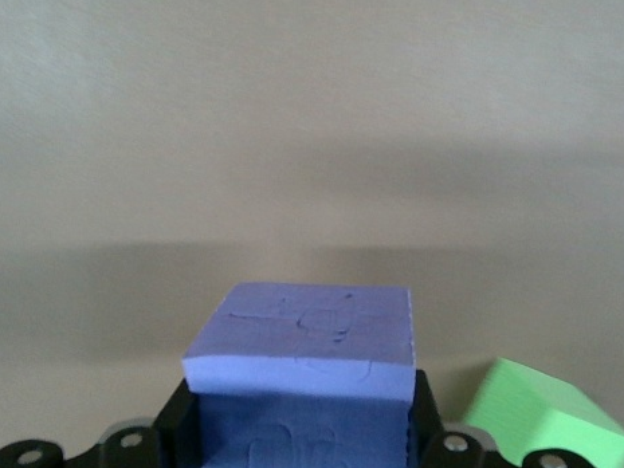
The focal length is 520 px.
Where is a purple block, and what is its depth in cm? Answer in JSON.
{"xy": [301, 370], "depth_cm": 12.6}
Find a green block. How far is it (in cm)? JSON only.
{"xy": [530, 411], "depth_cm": 28.3}
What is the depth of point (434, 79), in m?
0.288
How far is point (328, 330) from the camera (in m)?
0.142
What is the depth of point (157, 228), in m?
0.278
